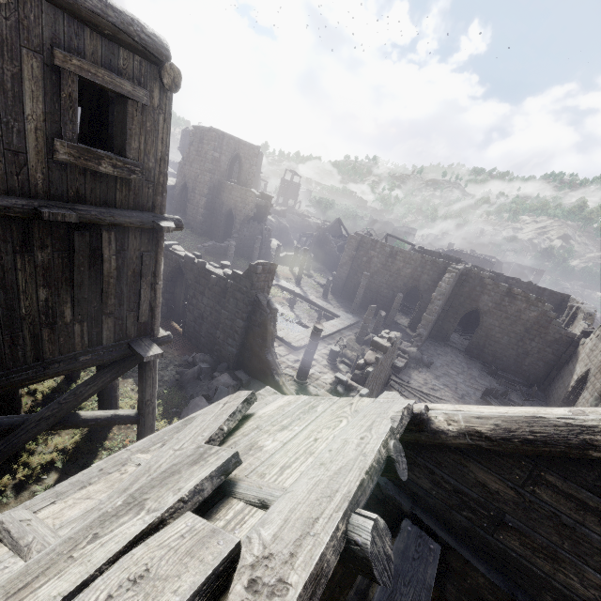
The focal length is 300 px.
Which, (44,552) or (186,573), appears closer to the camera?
(186,573)

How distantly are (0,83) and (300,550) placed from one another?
589 centimetres

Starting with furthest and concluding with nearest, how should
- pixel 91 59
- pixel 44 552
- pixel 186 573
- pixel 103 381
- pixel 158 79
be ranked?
pixel 103 381, pixel 158 79, pixel 91 59, pixel 44 552, pixel 186 573

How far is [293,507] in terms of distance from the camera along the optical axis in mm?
1687

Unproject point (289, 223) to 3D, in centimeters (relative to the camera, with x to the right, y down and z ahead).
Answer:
(-234, -1676, 6500)

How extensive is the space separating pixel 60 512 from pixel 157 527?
121cm

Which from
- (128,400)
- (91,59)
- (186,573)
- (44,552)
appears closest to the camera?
(186,573)

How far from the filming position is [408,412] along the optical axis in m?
2.93

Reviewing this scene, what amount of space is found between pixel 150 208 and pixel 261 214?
28020 mm

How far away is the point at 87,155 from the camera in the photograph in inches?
184

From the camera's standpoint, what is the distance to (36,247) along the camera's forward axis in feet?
15.2

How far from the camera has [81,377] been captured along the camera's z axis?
10.8 meters

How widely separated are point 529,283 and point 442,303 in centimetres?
1365

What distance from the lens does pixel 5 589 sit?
140 centimetres

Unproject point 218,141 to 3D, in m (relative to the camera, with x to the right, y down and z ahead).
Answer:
(-8.19, -15.87, 29.97)

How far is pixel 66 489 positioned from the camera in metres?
2.49

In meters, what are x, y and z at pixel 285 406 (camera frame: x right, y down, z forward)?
(-0.18, 1.32, 3.75)

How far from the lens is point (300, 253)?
5216cm

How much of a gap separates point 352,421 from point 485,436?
48.5 inches

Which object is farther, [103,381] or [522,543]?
[103,381]

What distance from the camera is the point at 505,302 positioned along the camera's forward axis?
79.1ft

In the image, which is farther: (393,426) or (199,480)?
(393,426)

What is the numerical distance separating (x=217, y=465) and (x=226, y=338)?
38.4 feet
